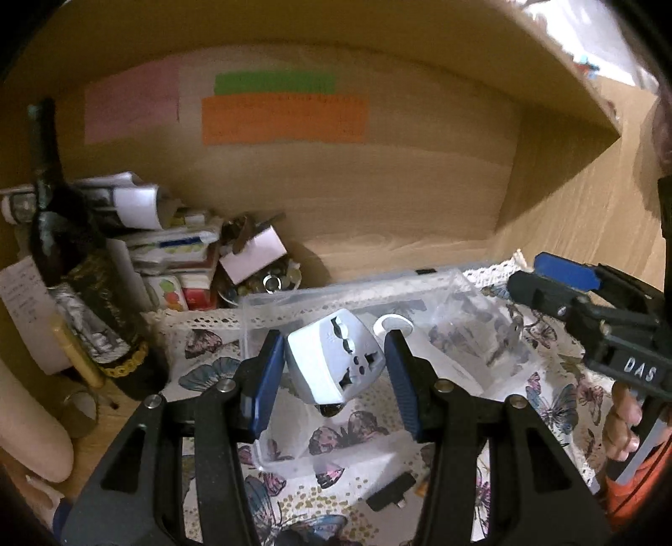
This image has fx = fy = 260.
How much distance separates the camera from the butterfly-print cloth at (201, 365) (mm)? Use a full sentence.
Along the camera's viewing axis, the butterfly-print cloth at (201, 365) is 228 mm out.
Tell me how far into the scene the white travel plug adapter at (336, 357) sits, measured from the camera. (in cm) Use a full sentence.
The estimated depth of the white travel plug adapter at (336, 357) from the camera is 10.2 cm.
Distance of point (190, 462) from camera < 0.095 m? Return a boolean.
False
